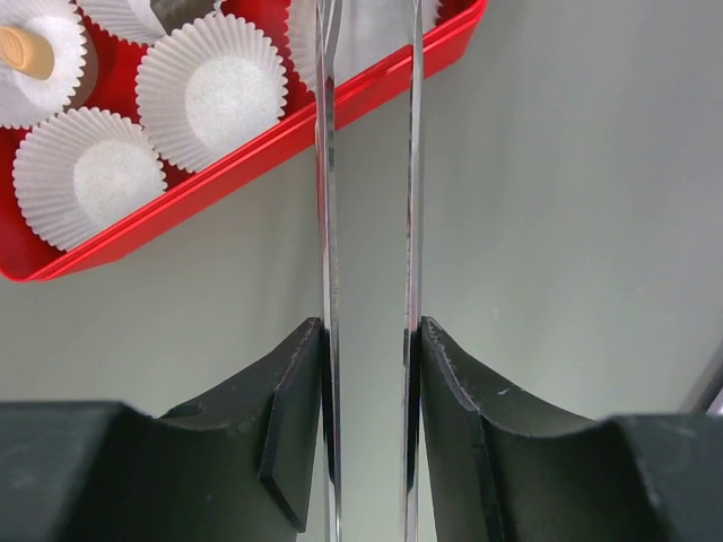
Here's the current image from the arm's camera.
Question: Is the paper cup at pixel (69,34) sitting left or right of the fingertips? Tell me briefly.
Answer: That's left.

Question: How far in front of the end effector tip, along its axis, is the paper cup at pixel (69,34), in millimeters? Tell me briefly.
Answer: The paper cup at pixel (69,34): 145 mm.

